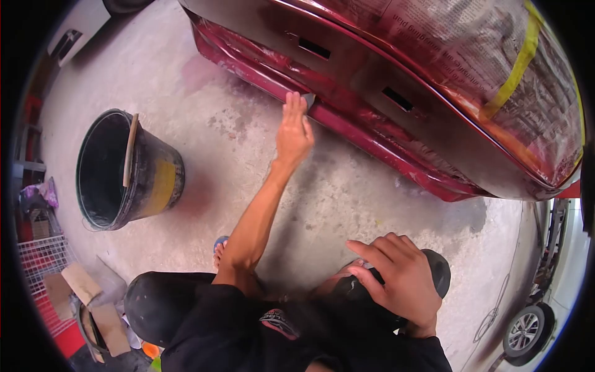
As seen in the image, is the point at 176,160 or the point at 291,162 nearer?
the point at 291,162

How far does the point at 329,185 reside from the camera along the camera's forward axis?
0.663m

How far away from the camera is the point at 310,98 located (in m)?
0.421

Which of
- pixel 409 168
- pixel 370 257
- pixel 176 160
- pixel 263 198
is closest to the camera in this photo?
pixel 370 257

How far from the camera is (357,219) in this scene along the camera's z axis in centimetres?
66.6

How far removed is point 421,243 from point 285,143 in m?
0.730

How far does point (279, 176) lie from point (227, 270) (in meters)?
0.225

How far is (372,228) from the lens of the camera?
2.186 feet

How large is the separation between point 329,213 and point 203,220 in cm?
44.3

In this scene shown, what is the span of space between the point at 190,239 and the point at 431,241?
1015mm

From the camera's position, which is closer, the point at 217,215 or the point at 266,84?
the point at 266,84

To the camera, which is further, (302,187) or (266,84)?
(302,187)

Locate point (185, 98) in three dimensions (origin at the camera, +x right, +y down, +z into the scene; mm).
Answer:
(-475, -370, 604)

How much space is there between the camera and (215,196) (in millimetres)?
608

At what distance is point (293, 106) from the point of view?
0.427m

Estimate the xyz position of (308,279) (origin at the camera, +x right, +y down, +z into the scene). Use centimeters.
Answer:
(1.9, 31.5, 62.1)

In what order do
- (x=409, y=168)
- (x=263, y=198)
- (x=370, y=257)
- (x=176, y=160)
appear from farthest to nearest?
(x=176, y=160)
(x=409, y=168)
(x=263, y=198)
(x=370, y=257)

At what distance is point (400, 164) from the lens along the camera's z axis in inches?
17.87

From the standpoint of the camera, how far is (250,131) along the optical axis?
629 millimetres

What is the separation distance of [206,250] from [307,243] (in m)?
0.362

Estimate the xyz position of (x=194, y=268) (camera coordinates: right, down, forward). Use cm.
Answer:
(-40.7, 29.6, 59.2)

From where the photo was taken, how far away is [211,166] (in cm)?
61.2

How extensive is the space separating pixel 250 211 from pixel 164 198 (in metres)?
0.305
